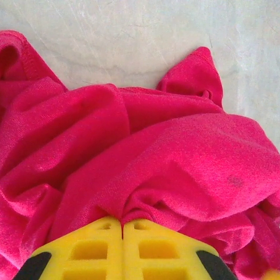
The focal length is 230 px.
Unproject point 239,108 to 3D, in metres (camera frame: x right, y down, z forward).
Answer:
(0.133, -0.043, 0.318)

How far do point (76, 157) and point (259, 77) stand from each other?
32.2 centimetres

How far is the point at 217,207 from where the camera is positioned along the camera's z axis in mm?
120

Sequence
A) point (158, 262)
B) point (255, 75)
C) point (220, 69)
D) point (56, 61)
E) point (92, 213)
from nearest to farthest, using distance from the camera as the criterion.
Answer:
point (158, 262) < point (92, 213) < point (56, 61) < point (220, 69) < point (255, 75)

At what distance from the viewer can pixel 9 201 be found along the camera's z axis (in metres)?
0.106

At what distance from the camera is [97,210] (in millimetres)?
90

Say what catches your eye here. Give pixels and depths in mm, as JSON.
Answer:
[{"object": "t-shirt", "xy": [113, 151], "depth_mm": 114}]

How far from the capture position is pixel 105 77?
172 millimetres

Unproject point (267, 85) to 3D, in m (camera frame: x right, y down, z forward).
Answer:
(0.196, -0.083, 0.367)

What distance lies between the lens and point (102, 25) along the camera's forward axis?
6.48 inches

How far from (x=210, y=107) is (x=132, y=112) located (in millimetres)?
62

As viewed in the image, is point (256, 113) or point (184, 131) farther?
point (256, 113)

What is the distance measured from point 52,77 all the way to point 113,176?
2.98 inches

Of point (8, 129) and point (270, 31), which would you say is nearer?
point (8, 129)

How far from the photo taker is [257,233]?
17.2 centimetres

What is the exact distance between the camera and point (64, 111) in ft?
0.389

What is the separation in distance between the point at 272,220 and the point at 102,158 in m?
0.145

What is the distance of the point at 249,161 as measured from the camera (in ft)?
0.411
